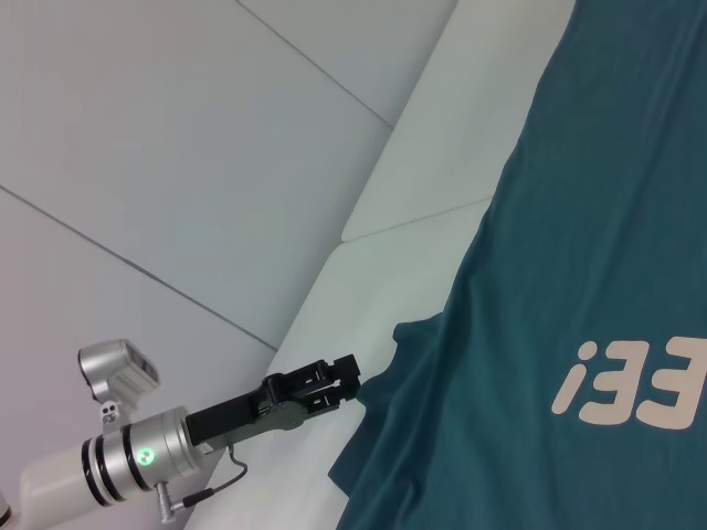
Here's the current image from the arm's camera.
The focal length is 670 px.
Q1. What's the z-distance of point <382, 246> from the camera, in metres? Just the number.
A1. 0.804

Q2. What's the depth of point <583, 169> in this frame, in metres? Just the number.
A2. 0.542

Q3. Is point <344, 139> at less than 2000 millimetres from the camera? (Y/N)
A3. Y

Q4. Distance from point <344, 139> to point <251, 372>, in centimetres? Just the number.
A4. 36.4

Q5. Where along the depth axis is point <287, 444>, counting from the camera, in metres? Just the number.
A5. 0.727

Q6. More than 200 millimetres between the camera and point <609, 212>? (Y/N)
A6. Y

